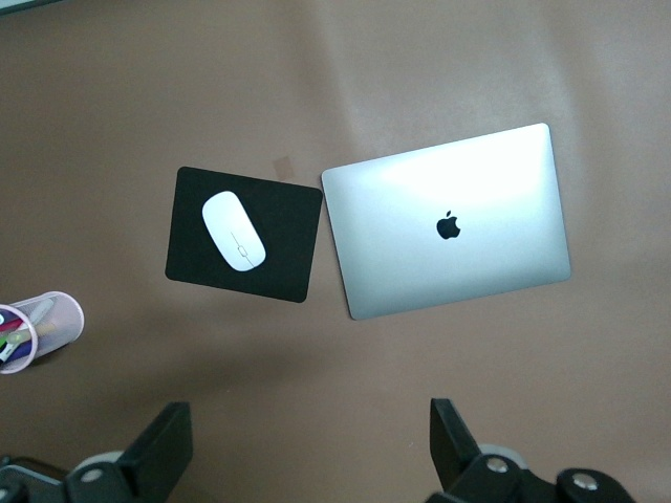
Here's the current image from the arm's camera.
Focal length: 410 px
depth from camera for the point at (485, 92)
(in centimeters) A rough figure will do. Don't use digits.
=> fifty-three centimetres
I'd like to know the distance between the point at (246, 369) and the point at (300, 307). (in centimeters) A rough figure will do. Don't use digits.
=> twelve centimetres
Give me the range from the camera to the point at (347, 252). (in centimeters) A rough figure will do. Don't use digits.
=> fifty-six centimetres
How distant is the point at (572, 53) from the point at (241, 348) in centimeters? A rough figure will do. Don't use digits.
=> fifty-nine centimetres
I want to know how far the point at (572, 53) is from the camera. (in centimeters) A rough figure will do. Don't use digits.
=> fifty-one centimetres
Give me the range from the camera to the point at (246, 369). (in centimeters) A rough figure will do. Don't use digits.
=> fifty-nine centimetres
